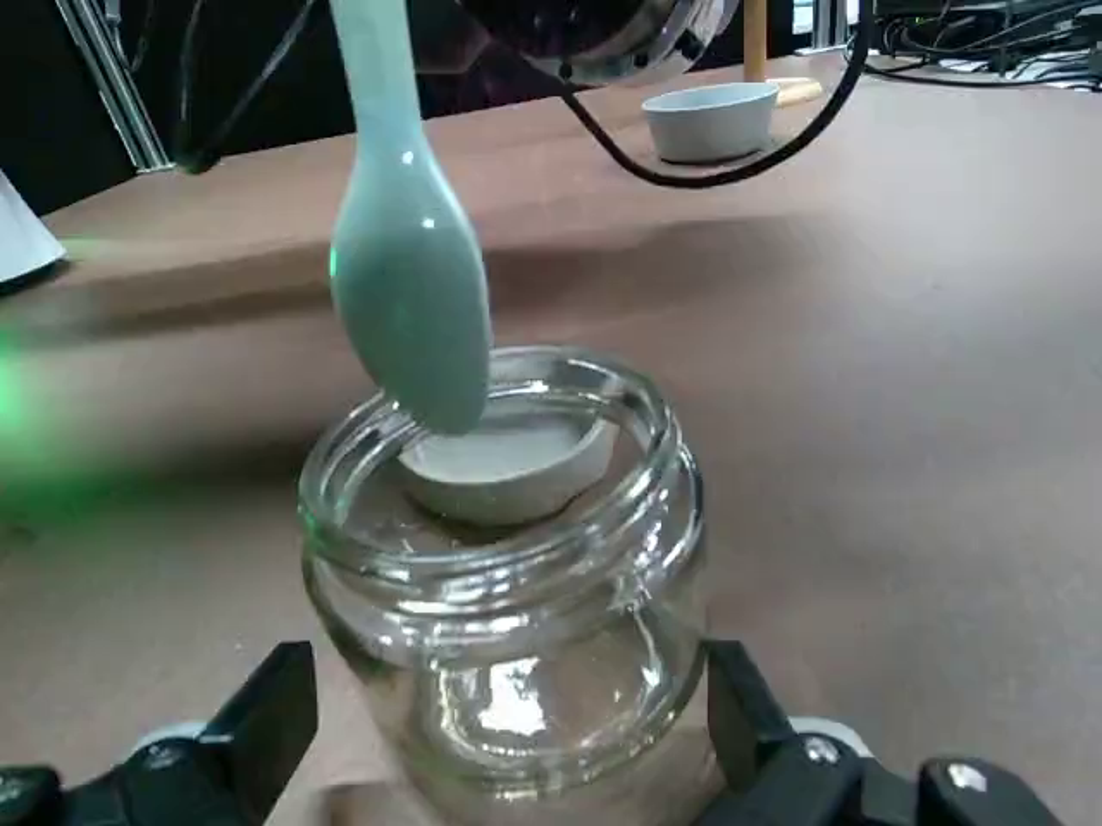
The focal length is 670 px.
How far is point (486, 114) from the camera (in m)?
1.078
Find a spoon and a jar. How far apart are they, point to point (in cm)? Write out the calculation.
Spoon: pixel (415, 257), depth: about 14.4 cm
Jar: pixel (517, 689), depth: about 13.6 cm
Gap across the image: about 9.3 cm
Depth gap = 14.4 - 13.6 = 0.8 cm
Straight-line distance = sqrt(gap across the image^2 + depth gap^2) = sqrt(9.3^2 + 0.8^2) = 9.3 cm
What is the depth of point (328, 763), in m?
0.153
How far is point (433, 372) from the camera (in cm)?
15.5
